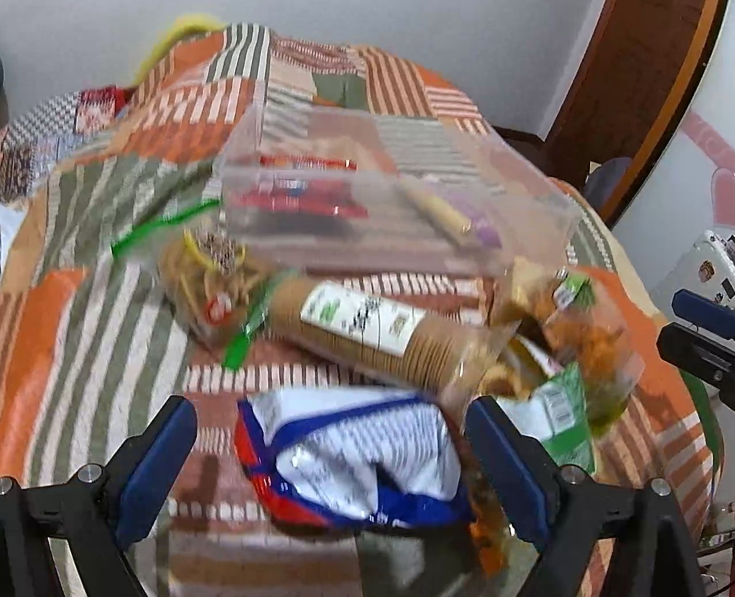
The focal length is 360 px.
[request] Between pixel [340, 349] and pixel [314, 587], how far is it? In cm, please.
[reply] Approx. 11.2 cm.
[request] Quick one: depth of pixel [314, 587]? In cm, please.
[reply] Approx. 11.0 cm.
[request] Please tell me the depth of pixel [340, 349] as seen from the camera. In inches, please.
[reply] Approx. 6.6 in.
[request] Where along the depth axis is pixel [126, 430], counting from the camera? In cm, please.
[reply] Approx. 14.3 cm.
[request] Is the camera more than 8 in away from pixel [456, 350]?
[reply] No.
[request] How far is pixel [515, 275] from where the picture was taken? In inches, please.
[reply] Approx. 9.0 in.
